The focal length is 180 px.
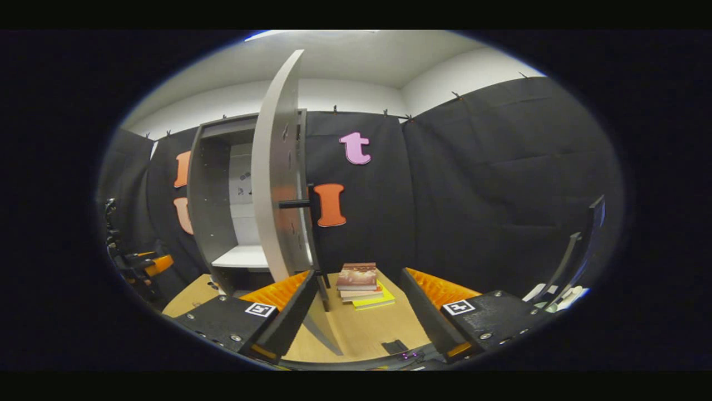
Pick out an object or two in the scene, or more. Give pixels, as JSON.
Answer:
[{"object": "open cabinet door", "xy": [275, 167]}]

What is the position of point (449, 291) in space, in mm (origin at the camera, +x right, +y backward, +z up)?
(55, -82, -57)

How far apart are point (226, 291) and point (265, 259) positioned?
0.117 metres

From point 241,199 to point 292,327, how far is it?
304 mm

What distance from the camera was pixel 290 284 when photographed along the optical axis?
102 millimetres

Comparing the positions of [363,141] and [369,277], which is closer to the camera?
[369,277]

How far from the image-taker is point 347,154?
52.6 centimetres

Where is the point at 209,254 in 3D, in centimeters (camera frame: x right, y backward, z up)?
(-22.7, -19.1, -8.7)

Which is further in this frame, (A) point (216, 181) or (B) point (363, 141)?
(B) point (363, 141)

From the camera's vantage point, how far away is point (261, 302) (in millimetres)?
75

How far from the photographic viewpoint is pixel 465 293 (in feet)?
0.250

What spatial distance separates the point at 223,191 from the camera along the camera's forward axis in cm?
25.9

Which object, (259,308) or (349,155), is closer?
(259,308)

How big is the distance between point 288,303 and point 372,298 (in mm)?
231

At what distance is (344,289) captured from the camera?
27.0cm

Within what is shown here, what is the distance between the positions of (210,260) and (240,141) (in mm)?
249

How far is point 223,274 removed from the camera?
221 mm

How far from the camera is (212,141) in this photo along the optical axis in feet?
0.681
